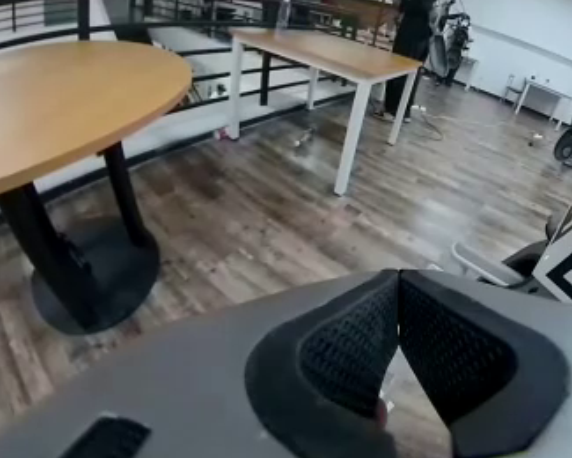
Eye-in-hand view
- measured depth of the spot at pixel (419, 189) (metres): 1.63
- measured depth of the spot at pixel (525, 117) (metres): 3.29
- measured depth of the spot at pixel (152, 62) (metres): 0.76
